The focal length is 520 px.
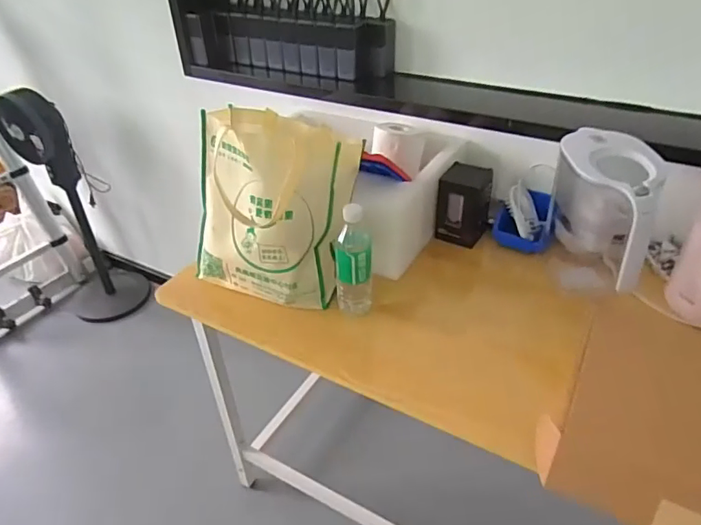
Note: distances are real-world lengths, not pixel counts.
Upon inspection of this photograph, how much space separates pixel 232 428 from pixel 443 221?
68.1 cm

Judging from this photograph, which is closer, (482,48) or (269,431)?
(482,48)

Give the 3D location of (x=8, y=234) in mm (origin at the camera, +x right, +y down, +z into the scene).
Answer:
(-1492, -123, 2268)

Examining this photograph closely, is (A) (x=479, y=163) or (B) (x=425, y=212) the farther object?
(A) (x=479, y=163)

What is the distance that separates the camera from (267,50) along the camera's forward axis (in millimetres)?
1413

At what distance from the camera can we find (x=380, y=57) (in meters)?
1.269

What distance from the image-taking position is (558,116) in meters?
1.094

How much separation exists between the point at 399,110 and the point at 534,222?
41.4 centimetres

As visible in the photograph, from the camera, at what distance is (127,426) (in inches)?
65.11

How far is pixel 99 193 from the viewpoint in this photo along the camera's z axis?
193.5 cm

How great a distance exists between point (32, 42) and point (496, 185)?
1.808 m

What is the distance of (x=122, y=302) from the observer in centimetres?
206.5

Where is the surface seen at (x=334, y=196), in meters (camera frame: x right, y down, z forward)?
(-0.026, -0.111, 0.877)

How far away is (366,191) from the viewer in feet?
3.044

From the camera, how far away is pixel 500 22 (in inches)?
43.69

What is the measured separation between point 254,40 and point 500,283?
3.116 ft

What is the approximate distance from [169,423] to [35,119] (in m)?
1.106

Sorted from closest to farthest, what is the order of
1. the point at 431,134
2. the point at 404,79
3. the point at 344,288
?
the point at 344,288 → the point at 431,134 → the point at 404,79

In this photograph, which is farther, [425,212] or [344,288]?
[425,212]

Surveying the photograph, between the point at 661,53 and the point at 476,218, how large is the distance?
44.8 cm

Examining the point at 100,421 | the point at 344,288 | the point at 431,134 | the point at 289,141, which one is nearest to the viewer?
the point at 289,141

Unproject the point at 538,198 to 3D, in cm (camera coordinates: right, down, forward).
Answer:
(39.4, -13.5, 108.0)

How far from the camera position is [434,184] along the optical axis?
3.333ft
